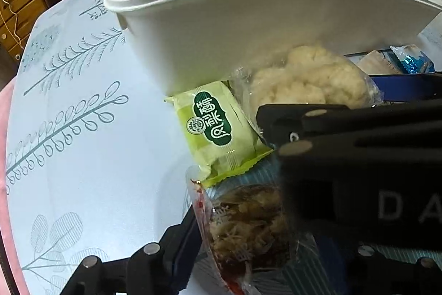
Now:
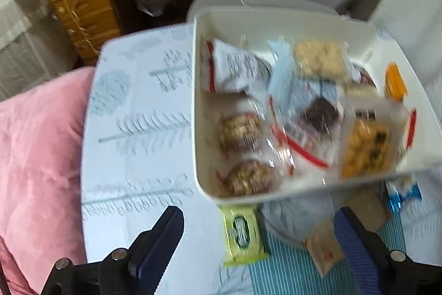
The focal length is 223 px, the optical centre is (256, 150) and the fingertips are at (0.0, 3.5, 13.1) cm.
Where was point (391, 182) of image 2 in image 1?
[397, 48]
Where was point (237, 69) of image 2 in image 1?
out of view
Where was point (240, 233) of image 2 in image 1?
[210, 121]
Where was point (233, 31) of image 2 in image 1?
out of view
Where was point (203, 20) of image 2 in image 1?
out of view
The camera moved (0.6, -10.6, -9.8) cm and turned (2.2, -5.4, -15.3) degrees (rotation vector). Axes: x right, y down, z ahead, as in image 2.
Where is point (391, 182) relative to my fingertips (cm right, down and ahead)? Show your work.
In image 1: (397, 48)
Lens distortion: too large to triangulate
Depth: about 27.2 cm
Right of the camera: about 19.2 cm
Down from the camera: about 4.5 cm
Offset = (right, down, depth) - fingertips = (19.2, 4.5, 27.2) - (0.0, 3.5, 13.1) = (19.2, 1.0, 14.1) cm
Is that point where the fingertips would close? no
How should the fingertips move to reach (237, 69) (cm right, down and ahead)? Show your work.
In image 1: out of view, so can't triangulate
Depth: about 26.2 cm
Right of the camera: about -2.3 cm
Down from the camera: about -10.1 cm
Offset = (right, down, depth) - fingertips = (-2.3, -10.1, 26.2) - (0.0, 3.5, 13.1) = (-2.3, -13.6, 13.1) cm
Is that point where the fingertips would close? no
